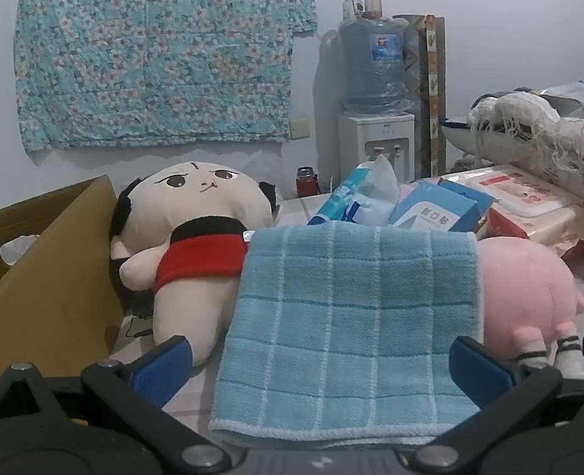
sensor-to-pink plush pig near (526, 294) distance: 22.6 cm
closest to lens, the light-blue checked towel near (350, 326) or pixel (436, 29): the light-blue checked towel near (350, 326)
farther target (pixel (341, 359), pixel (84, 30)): pixel (84, 30)
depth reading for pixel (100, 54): 142.7 cm
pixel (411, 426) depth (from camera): 19.0 cm
